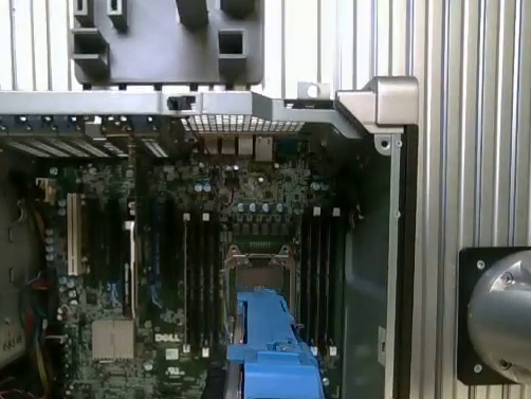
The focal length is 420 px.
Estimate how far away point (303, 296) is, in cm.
44.9
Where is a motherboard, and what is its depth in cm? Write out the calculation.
Position in the image: (157, 240)
Endpoints: (57, 285), (342, 265)
Apparent size = sqrt((342 - 57)^2 + (285 - 265)^2) = 286 px
Actual size: about 30.8 cm
Distance = focal length * actual size / apparent size = 420 * 30.8 / 286 = 45.2 cm
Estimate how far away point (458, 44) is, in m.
0.456
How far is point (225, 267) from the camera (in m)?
0.447
